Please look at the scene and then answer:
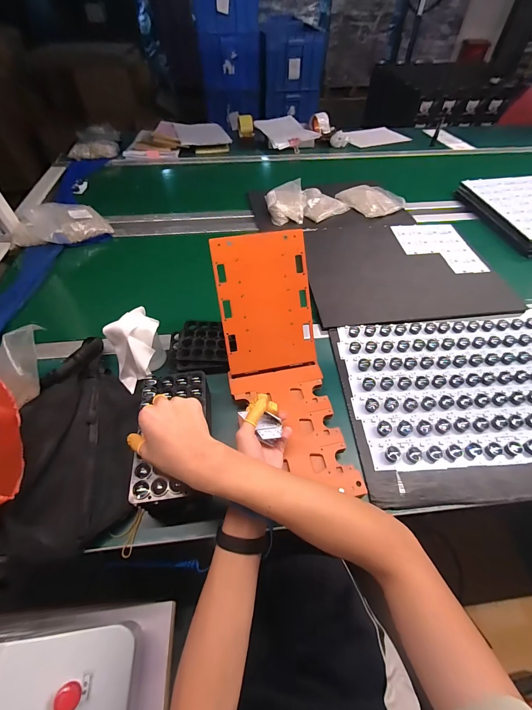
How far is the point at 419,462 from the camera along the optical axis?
47.5 centimetres

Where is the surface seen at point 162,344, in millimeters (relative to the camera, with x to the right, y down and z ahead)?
(-208, -22, 600)

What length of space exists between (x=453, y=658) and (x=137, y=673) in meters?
0.465

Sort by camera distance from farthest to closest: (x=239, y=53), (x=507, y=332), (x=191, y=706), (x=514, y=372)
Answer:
(x=239, y=53) → (x=507, y=332) → (x=514, y=372) → (x=191, y=706)

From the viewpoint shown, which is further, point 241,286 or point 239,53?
point 239,53

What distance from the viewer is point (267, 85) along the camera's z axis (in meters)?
2.003

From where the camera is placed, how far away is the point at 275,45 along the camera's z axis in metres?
1.853

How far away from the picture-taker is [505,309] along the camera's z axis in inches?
26.55

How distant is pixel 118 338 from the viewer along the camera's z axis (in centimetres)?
51.8

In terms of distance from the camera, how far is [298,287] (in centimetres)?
52.2

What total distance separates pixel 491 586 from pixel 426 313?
29.98 inches

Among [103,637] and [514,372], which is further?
[514,372]

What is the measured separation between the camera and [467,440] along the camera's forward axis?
49.7 cm

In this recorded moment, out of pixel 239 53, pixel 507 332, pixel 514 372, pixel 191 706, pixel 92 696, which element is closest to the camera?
pixel 191 706

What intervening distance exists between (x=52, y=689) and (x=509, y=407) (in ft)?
2.603

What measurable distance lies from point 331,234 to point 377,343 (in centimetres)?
37.7

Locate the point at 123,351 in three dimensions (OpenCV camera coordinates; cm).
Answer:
(-25.2, -0.7, 52.3)

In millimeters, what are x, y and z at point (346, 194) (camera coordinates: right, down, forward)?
(266, -534, 985)

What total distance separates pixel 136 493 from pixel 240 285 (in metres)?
0.347

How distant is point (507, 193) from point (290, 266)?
3.060 feet

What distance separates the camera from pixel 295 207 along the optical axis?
897 millimetres

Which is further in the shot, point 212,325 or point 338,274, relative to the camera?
point 338,274

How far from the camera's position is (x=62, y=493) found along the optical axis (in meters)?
0.428
